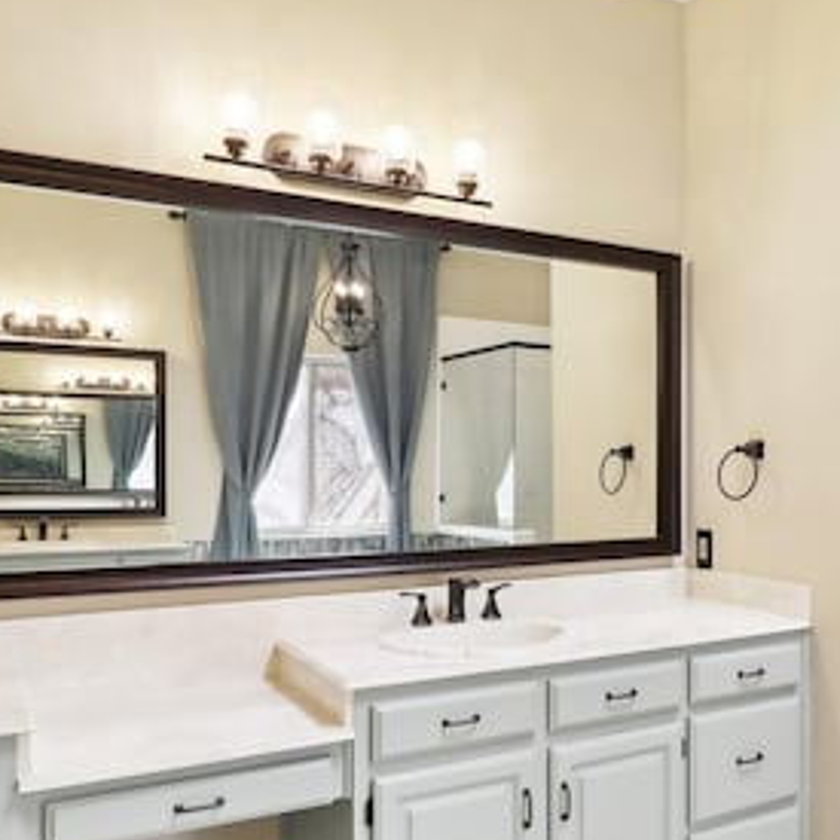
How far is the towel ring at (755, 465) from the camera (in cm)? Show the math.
Edge pixels: (741, 441), (740, 502)
Actual size ≈ 18.9 cm
Size in pixels = √((741 − 740)² + (502 − 441)²) = 61 px
Focal length ≈ 940 px
Depth = focal length × actual size ÷ size in pixels = 940 × 18.9 ÷ 61 = 291.2 cm
